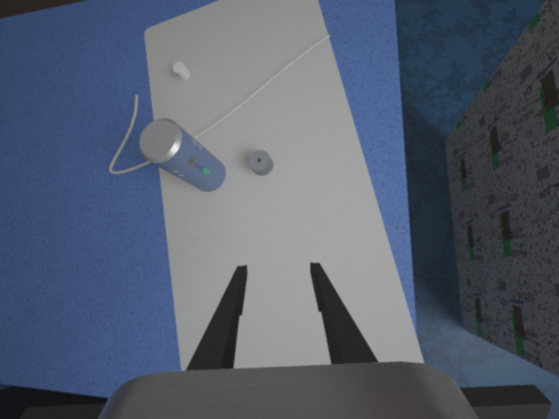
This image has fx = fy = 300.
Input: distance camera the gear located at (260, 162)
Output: 42.1 cm
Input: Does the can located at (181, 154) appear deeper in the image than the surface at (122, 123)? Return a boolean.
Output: false
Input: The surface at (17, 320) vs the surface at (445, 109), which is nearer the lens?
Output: the surface at (17, 320)
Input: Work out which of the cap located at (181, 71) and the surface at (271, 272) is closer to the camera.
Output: the surface at (271, 272)
